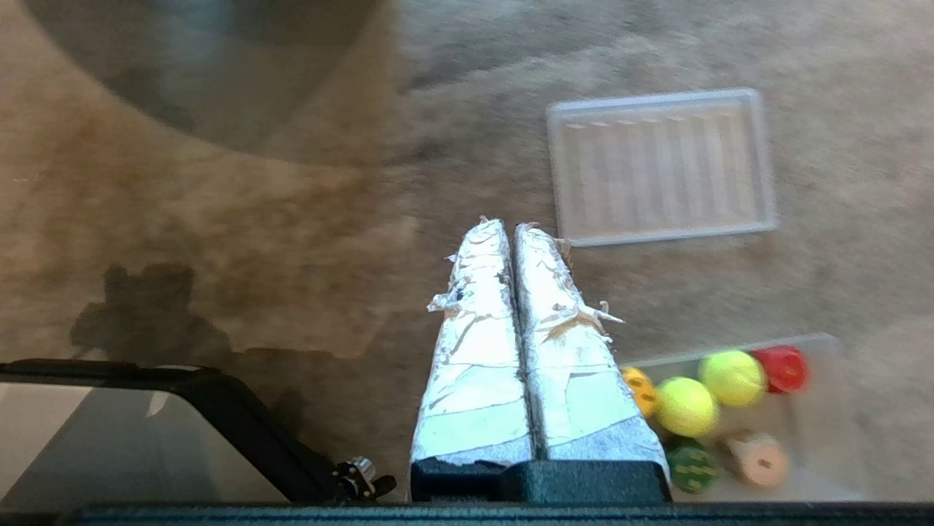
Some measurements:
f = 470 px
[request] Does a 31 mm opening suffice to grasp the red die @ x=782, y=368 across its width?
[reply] No
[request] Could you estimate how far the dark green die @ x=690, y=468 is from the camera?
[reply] Looks like 523 mm.
